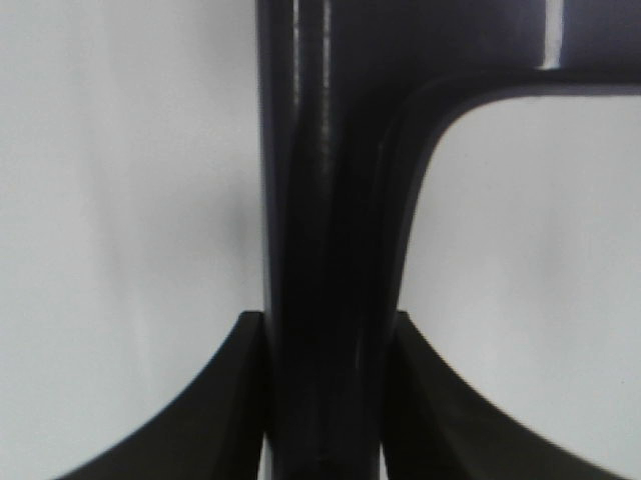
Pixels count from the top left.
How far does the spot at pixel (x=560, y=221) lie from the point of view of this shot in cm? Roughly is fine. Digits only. 21
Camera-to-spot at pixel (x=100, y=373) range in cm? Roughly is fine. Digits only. 21
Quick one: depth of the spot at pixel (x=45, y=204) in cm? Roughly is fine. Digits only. 19
